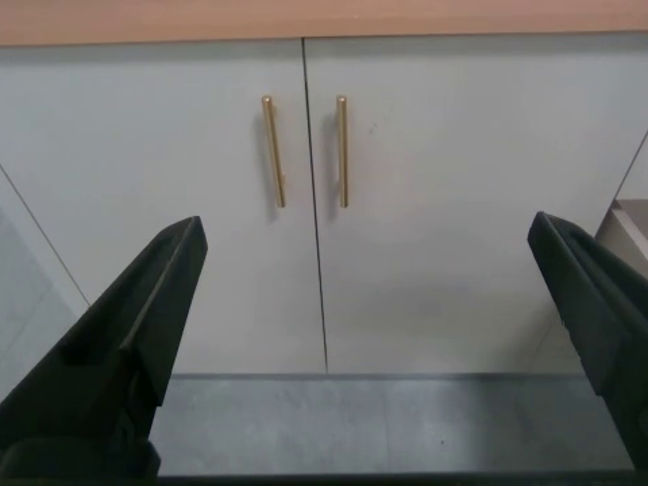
Pick the farther one: the point at 285,385 or the cabinet doors near 305,203. the point at 285,385
Is the point at 274,359 nearer the camera than the point at 142,154, or is it the reverse? the point at 142,154
For this image, is the camera closer to the point at 467,47 or not, when compared with the point at 274,436? Answer yes or no. yes
depth from camera for the point at 446,417
I need it in centimetres. 94.6 centimetres
